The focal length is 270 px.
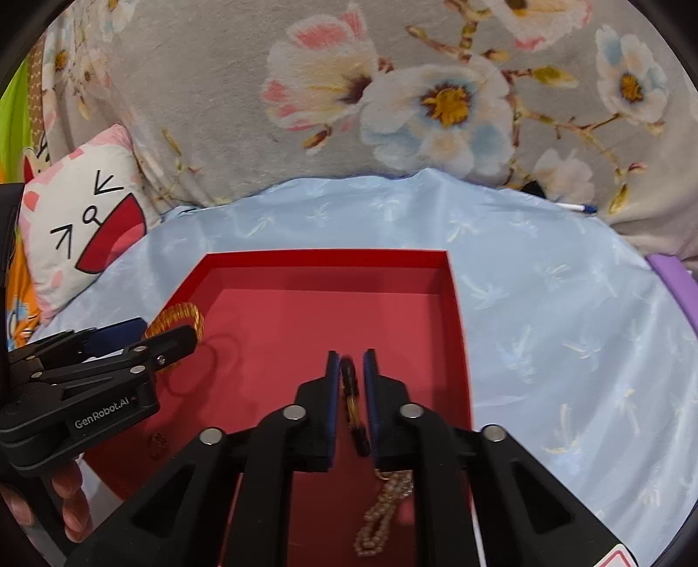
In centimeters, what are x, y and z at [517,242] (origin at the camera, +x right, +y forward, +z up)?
(18.8, 26.1, 5.8)

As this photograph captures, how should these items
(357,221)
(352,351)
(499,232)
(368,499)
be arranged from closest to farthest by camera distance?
(368,499), (352,351), (499,232), (357,221)

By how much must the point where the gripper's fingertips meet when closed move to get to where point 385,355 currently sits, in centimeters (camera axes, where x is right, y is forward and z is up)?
(2.6, 7.5, -1.1)

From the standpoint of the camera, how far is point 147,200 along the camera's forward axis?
1.458ft

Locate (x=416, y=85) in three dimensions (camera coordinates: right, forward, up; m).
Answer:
(0.086, 0.266, 0.269)

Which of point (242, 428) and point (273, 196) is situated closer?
point (242, 428)

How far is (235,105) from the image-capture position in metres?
0.318

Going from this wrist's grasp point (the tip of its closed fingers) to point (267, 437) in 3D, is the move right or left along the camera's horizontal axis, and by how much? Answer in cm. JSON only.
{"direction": "left", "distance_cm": 2.2}

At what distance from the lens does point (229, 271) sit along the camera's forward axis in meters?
0.268

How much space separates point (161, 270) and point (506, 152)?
53.6 cm

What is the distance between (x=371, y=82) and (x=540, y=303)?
331 millimetres

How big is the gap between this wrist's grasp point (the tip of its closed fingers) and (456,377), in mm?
70

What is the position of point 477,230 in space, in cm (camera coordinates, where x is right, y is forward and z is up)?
(14.6, 28.2, 7.3)

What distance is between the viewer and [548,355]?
179 millimetres

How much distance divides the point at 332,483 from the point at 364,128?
1.339 ft

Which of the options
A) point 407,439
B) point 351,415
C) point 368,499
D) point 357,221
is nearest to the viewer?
point 407,439

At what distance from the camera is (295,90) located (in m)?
0.296

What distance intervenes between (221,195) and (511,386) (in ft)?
1.797

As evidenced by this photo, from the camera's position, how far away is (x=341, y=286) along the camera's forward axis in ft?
0.841

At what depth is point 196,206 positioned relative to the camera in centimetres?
49.3

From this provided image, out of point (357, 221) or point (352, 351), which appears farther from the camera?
point (357, 221)

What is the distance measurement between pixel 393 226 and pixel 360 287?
98 mm

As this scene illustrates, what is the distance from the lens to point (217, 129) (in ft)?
1.164

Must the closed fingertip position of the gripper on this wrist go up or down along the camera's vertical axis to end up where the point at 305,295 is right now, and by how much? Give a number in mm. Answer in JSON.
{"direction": "up", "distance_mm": 34}

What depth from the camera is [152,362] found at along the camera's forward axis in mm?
102

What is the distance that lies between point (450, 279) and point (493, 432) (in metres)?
0.145

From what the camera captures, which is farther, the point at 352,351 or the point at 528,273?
the point at 528,273
